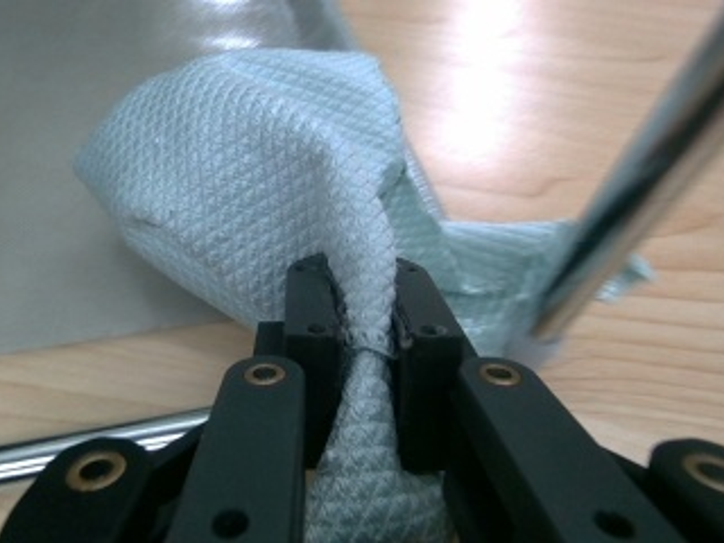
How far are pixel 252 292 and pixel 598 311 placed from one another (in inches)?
3.85

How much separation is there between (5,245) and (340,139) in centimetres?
10.2

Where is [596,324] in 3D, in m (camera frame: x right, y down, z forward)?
(0.063, 0.014, 0.139)

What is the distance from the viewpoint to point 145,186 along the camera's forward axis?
93mm

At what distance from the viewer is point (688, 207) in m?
0.172

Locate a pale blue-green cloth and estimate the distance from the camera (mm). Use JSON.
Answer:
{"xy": [288, 179], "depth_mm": 92}

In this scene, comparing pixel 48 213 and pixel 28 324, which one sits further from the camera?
pixel 48 213

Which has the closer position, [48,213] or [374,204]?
[374,204]

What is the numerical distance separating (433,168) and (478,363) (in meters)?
0.103

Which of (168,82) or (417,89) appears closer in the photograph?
(168,82)

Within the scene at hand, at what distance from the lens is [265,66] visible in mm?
105

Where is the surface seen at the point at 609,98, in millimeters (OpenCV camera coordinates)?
(98, -69, 206)

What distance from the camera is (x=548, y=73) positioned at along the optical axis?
0.211 meters

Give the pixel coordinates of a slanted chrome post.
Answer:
[661,145]

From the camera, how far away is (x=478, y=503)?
6.6 centimetres

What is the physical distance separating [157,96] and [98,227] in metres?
0.057

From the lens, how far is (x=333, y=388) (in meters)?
0.077

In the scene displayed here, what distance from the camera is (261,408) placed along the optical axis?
62mm

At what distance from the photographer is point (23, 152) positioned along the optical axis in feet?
0.485
